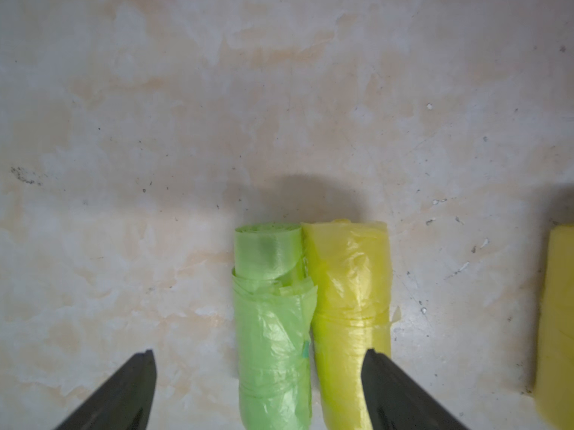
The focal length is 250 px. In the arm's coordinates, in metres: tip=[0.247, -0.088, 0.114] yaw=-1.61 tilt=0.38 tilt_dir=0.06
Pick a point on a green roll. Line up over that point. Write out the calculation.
Green roll: at (276, 294)
Spot straight below the gripper: (255, 297)
Gap right in the picture ≈ 0.012 m
Gap up in the picture ≈ 0.003 m
Picture right, in the arm's axes = (cos(yaw), sin(yaw)) = (cos(-1.61), sin(-1.61)) = (-0.039, -0.999)
Picture up, in the arm's axes = (-sin(yaw), cos(yaw)) = (0.999, -0.039)
Move = gap right · picture right + gap up · picture up = 0.012 · (-0.039, -0.999) + 0.003 · (0.999, -0.039) = (0.003, -0.012) m
Goal = tip + move = (0.247, -0.088) + (0.003, -0.012) = (0.250, -0.100) m
Distance to move = √(0.003² + (-0.012)²) = 0.012 m
Lined up to begin with (within 0.02 m)? 0.012 < 0.02, so yes
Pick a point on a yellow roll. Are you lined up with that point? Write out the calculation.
Yellow roll: at (346, 249)
Spot straight below the gripper: (255, 297)
Gap right in the picture ≈ 0.053 m
Gap up in the picture ≈ 0.028 m
Picture right, in the arm's axes = (cos(yaw), sin(yaw)) = (cos(-1.61), sin(-1.61)) = (-0.039, -0.999)
Picture up, in the arm's axes = (-sin(yaw), cos(yaw)) = (0.999, -0.039)
Move = gap right · picture right + gap up · picture up = 0.053 · (-0.039, -0.999) + 0.028 · (0.999, -0.039) = (0.026, -0.054) m
Goal = tip + move = (0.247, -0.088) + (0.026, -0.054) = (0.273, -0.142) m
Distance to move = √(0.026² + (-0.054)²) = 0.060 m
Lined up (within 0.02 m)? 0.060 ≥ 0.02, so no
